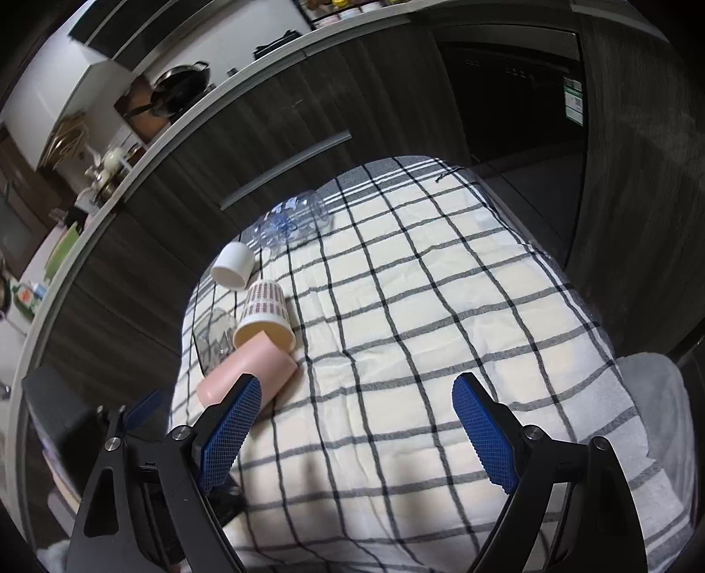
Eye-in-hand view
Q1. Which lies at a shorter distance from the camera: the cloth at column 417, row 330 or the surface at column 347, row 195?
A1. the cloth at column 417, row 330

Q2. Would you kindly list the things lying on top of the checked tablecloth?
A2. Several cups and a clear plastic bottle

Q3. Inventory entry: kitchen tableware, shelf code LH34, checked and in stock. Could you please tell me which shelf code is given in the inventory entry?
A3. LH34

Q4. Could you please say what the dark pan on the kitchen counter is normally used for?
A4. Cooking food

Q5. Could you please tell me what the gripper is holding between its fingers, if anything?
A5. Nothing

